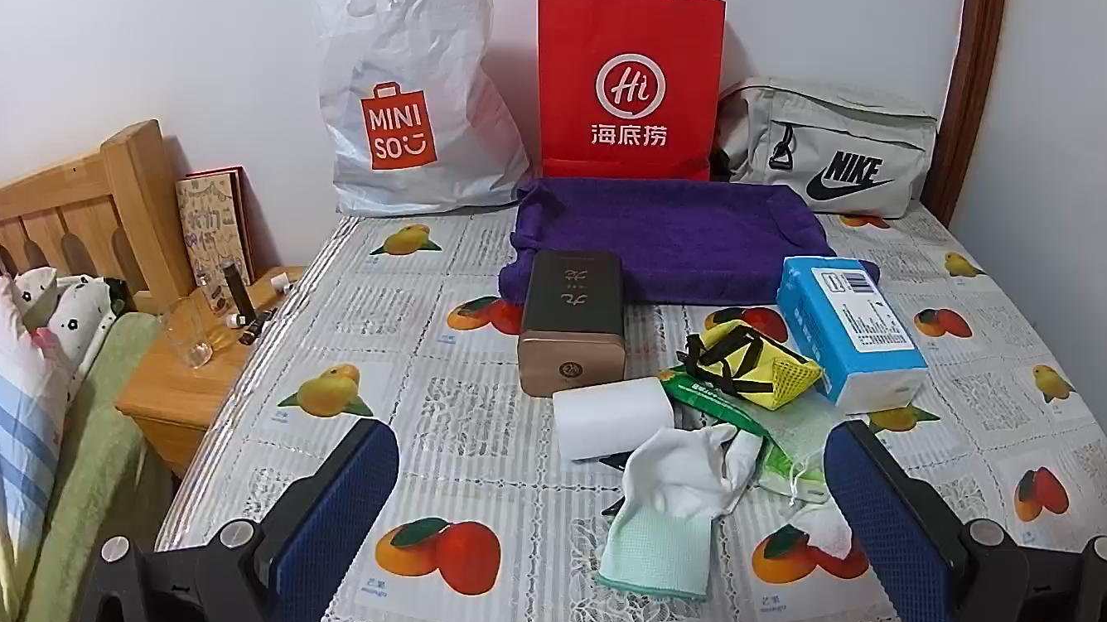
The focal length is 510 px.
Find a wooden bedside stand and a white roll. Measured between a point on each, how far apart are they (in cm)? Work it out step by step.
Wooden bedside stand: pixel (195, 397), depth ≈ 53.8 cm
White roll: pixel (604, 419), depth ≈ 33.6 cm
Difference in the image plane ≈ 60.3 cm
Depth difference = 53.8 − 33.6 = 20.2 cm
Distance = √(difference in the image plane² + depth difference²) = √(60.3² + 20.2²) = 63.6 cm
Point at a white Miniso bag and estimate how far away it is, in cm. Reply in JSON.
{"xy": [424, 135], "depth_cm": 53.1}
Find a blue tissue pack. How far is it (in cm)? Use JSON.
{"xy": [838, 318], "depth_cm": 40.5}
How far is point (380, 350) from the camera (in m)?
0.42
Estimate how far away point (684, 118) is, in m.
0.62
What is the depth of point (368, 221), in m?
0.60
